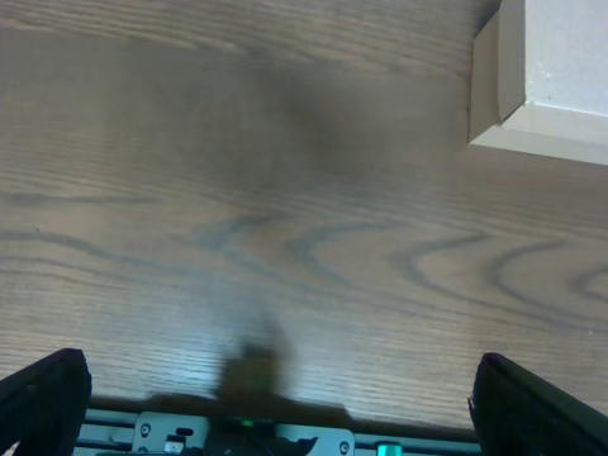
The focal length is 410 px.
how far between pixel 314,213 and pixel 157,202
I need it in cm.

16.5 cm.

Distance from pixel 139,38 to pixel 408,183 in cm?

34.3 cm.

Where along the depth axis is pixel 139,38, counting from the camera in cm?

45.4 cm.

From where this photo was taken, how far away is pixel 314,213 in cm?

43.9 cm.

Guess how far pixel 408,183 is from the lens. I need it in cm.

45.8 cm.

For the log: distance between pixel 470,356 and pixel 250,189 in cm?

28.6 cm.

